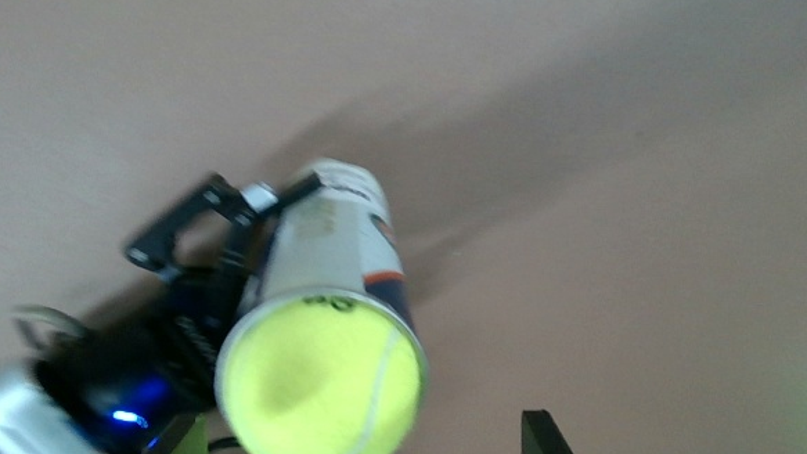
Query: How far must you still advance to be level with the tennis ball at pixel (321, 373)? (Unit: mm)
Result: 19
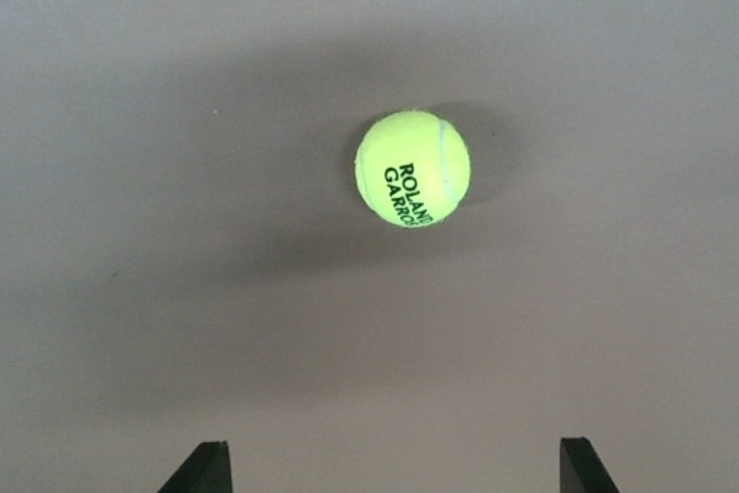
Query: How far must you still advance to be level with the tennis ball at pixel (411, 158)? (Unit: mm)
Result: 163
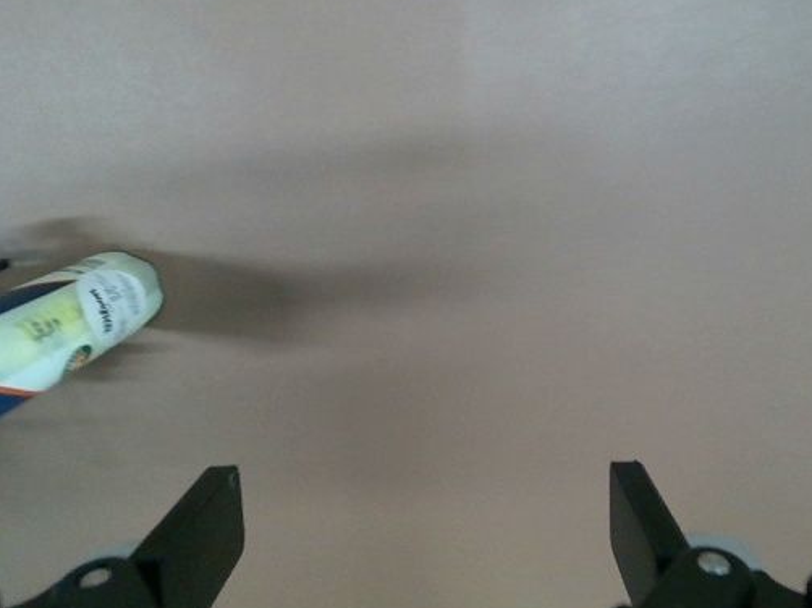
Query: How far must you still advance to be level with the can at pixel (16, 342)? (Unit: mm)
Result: 231
